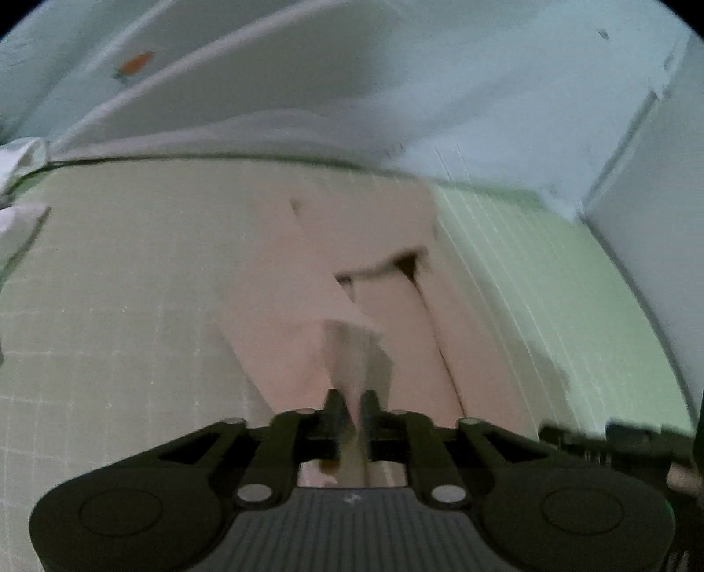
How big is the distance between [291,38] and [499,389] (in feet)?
1.557

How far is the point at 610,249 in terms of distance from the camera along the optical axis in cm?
59.1

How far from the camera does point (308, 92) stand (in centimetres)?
36.8

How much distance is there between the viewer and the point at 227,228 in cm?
33.6

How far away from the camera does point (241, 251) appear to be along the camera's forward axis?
321mm

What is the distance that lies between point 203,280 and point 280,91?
28.2 centimetres

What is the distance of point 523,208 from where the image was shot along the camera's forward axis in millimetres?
554

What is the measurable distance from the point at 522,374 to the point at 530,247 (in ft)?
0.854

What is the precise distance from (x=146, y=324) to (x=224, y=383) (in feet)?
0.305

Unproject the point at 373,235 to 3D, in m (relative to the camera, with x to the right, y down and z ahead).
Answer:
(0.028, -0.094, 0.379)

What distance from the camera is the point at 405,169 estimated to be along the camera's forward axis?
47.9cm

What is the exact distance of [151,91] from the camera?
305 mm

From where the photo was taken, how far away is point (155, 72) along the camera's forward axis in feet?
0.974

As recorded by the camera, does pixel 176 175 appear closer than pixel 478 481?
No

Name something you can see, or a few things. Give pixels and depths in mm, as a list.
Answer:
- pale pink garment (307, 263): 325 mm
- green checked sheet (549, 286): 423 mm

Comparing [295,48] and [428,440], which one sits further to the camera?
[295,48]

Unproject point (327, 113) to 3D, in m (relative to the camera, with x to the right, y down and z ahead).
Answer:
(-0.031, -0.284, 0.397)

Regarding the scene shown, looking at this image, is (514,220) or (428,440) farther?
(514,220)
